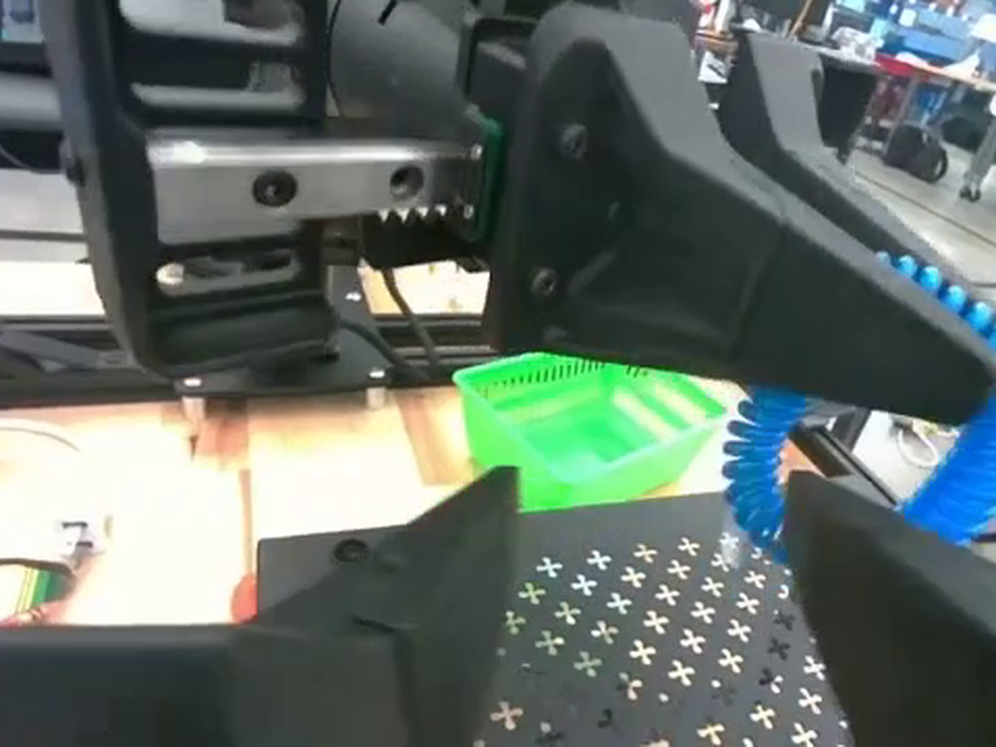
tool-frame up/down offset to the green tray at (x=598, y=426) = Down: 0.154 m
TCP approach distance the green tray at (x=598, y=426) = 0.359 m
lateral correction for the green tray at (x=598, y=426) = Left
